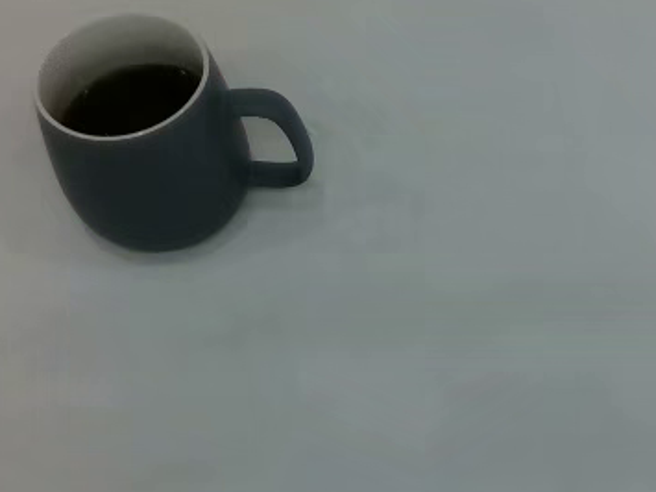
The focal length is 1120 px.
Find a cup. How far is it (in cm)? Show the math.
Pixel: (150, 158)
Opposite edges: (102, 19), (224, 226)
Apparent span = sqrt((224 - 102)^2 + (226 - 19)^2) = 240 px
Physical span ≈ 11.6 cm
Depth = focal length * physical span / apparent span = 1120 * 11.6 / 240 = 54.1 cm
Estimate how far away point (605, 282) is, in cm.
57.3
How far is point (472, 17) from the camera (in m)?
0.67
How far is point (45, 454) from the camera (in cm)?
52.4
